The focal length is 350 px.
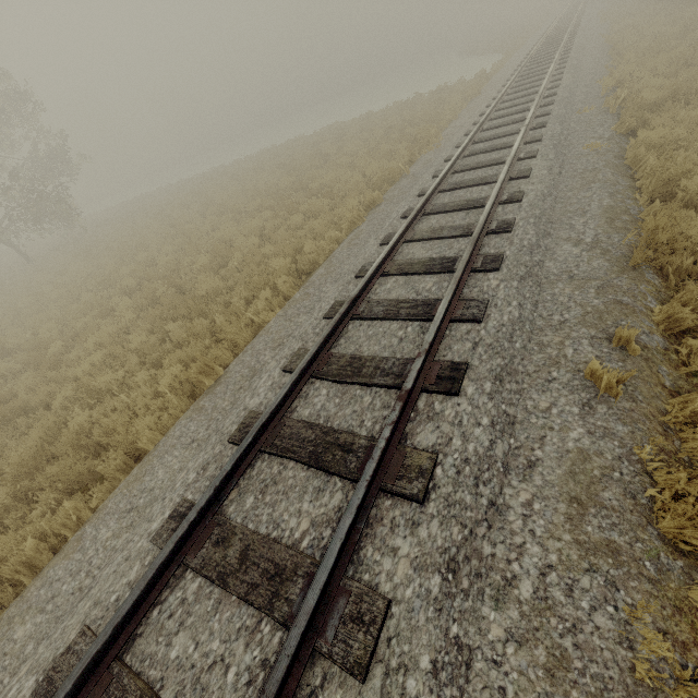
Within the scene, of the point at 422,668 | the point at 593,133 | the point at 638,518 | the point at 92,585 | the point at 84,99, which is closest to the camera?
the point at 422,668

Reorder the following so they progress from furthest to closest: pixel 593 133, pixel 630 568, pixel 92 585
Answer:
pixel 593 133
pixel 92 585
pixel 630 568

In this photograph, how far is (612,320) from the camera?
159 inches

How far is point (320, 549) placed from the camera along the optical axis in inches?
117

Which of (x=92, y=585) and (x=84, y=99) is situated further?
(x=84, y=99)

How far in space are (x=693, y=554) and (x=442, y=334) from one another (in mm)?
2847

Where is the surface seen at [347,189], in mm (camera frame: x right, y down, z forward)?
(-60, -5884, 12852)

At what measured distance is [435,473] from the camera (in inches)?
124

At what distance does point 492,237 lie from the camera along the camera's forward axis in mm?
6000

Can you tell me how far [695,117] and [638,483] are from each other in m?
9.41

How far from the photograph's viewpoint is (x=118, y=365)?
7566 millimetres

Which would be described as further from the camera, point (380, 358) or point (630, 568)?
point (380, 358)

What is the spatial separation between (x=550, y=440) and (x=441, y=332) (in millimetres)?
1767

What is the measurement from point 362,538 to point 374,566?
0.24m

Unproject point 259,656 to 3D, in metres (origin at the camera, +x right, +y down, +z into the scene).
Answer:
(-0.66, 2.24, 2.54)

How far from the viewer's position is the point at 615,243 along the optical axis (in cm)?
511

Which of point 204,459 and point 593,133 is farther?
point 593,133

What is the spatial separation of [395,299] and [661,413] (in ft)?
11.1

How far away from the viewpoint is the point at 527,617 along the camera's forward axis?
2.34 m

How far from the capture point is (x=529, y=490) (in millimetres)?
2930

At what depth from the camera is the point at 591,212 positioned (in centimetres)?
587

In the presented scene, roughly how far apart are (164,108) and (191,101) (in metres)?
5.85
